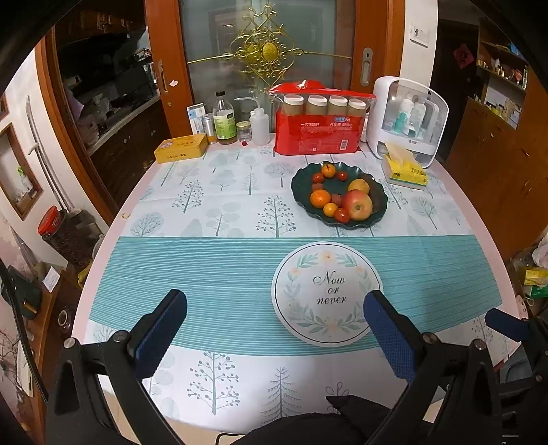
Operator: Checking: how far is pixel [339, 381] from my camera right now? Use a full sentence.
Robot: Pixel [339, 381] sits 10 in from the camera.
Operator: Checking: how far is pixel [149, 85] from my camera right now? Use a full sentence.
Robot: Pixel [149, 85] sits 58 in from the camera.
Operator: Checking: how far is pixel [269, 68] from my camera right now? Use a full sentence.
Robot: Pixel [269, 68] sits 23 in from the camera.
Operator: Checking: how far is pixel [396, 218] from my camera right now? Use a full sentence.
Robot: Pixel [396, 218] sits 18 in from the camera.
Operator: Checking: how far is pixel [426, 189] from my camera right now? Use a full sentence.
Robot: Pixel [426, 189] sits 21 in from the camera.
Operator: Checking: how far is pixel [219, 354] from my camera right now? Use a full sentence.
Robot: Pixel [219, 354] sits 11 in from the camera.
